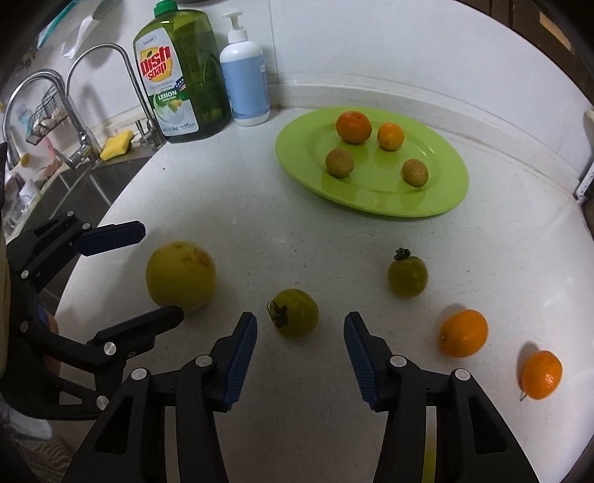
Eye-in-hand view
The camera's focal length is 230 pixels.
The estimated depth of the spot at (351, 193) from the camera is 18.4 centimetres.
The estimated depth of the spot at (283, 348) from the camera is 13.5 centimetres.
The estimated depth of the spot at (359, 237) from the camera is 17.8 centimetres.
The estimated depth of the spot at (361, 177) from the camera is 21.0 centimetres.
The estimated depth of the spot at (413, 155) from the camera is 23.0 centimetres.
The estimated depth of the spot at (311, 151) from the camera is 23.1 centimetres.
